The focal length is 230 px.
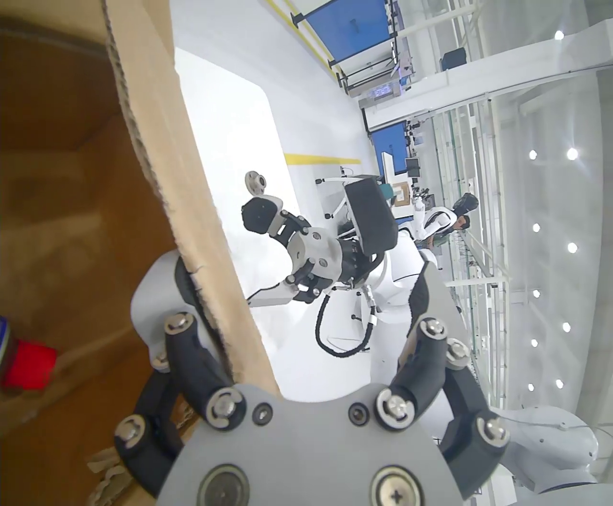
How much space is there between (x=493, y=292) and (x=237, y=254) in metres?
7.133

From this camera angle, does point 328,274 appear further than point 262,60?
No

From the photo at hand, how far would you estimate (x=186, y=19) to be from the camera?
1128 millimetres

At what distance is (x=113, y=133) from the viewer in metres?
0.198

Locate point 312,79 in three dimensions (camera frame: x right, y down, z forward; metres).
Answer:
(-0.014, -2.136, 2.732)

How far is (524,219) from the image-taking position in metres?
5.442

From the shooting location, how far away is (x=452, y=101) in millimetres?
4862

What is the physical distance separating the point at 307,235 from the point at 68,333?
0.253 metres

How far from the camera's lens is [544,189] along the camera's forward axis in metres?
5.147

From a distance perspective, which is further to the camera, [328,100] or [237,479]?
[328,100]

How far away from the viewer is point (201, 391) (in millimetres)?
66

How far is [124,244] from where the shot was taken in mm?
234

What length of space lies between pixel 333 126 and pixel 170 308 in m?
3.672

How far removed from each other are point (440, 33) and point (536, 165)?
384.1 cm

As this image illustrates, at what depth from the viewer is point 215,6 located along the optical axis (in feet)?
4.425

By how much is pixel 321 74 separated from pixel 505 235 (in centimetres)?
578.1

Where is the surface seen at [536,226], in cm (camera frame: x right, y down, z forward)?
(553.1, -66.6, 534.4)

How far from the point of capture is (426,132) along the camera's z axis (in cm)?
601.8

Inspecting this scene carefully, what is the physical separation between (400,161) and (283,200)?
591.8 centimetres

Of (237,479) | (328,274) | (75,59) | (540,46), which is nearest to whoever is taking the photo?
(237,479)

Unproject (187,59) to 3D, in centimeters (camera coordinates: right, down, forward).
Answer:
(-21.3, -32.8, 36.5)

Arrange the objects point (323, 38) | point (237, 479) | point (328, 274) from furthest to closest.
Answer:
point (323, 38) > point (328, 274) > point (237, 479)

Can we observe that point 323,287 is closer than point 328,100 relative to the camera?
Yes
